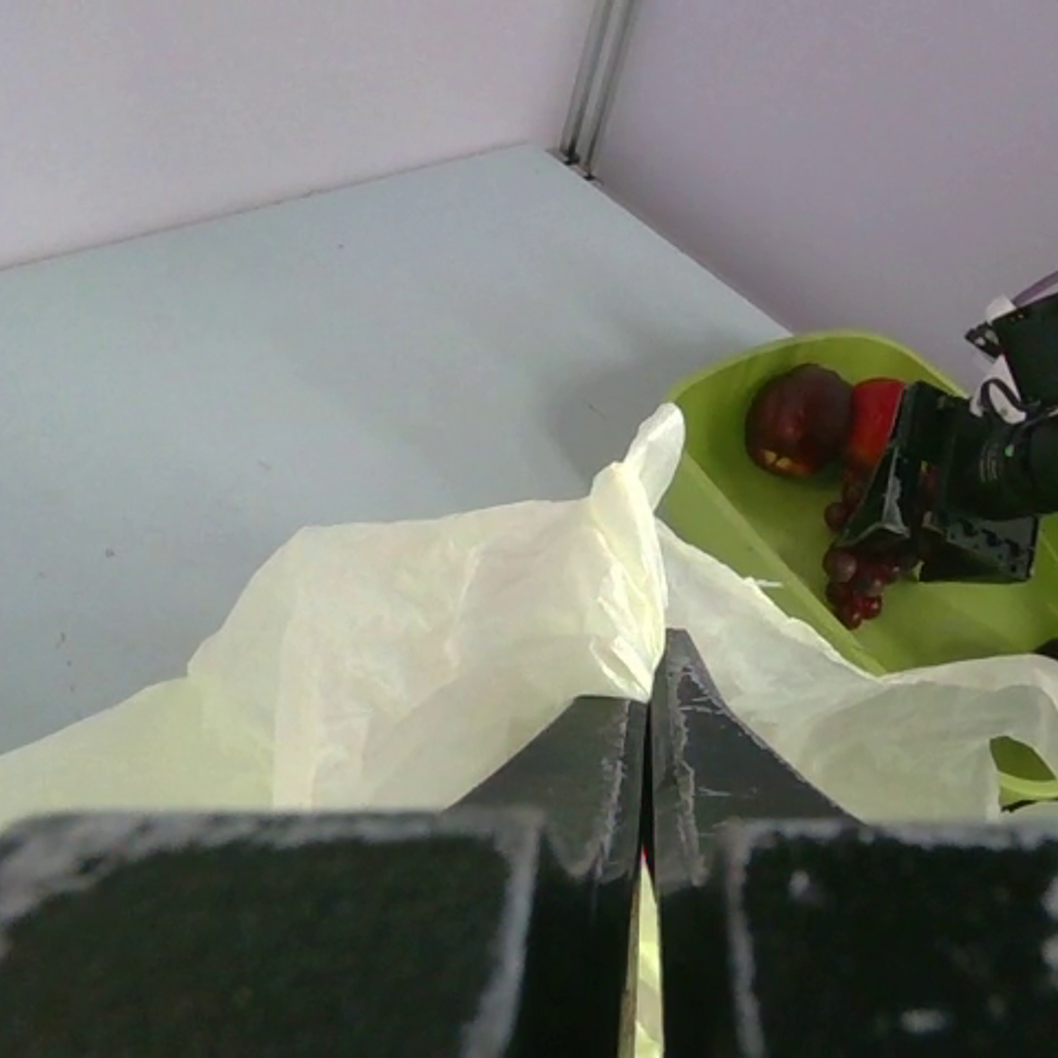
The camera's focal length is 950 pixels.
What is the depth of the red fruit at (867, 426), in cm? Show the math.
Actual size ≈ 7.6 cm
Endpoints: (856, 470), (881, 376)
Size in the image = √((881 − 856)² + (470 − 376)²) = 97 px
Depth = focal length × actual size ÷ size in the image = 950 × 7.6 ÷ 97 = 74.4 cm
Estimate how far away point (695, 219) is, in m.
0.97
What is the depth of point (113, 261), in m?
0.67
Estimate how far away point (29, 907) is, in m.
0.03
